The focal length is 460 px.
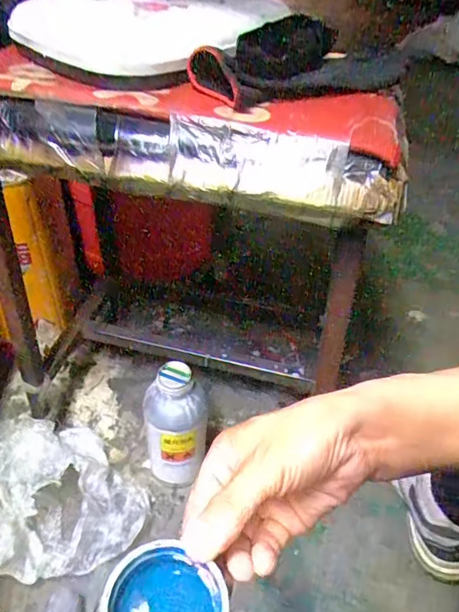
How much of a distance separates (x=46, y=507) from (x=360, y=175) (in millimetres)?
595

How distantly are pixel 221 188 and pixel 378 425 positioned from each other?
0.22 meters

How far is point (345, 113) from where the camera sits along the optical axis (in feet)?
1.25

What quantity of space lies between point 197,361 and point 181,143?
0.42 meters

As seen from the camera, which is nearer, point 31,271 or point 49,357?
point 31,271

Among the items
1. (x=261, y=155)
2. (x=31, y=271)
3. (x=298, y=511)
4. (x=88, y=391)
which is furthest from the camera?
(x=88, y=391)

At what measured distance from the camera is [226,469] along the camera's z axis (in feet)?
0.84

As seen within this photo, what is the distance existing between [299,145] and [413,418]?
21.9 cm

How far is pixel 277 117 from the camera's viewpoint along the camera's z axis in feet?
1.25

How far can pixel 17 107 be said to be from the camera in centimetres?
40.0

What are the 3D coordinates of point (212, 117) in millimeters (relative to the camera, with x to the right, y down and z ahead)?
(-14, -151, 377)

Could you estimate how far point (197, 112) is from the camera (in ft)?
1.27

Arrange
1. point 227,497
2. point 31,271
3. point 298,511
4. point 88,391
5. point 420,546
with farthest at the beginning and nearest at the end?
point 88,391 > point 31,271 > point 420,546 > point 298,511 > point 227,497

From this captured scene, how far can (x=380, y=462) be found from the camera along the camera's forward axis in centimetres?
25.4

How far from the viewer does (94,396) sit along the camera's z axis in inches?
31.49

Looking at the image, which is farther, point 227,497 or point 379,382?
point 379,382

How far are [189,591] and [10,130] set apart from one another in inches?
15.06

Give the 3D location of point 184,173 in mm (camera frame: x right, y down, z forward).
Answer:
(-37, -109, 384)

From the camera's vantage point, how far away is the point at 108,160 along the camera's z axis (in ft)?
1.27

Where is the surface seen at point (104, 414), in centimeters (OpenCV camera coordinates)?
(-21.4, 18.5, 77.5)

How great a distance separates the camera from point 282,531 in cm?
25.3

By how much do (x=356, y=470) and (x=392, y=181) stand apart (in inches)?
9.12

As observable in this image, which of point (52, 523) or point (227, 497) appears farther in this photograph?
point (52, 523)
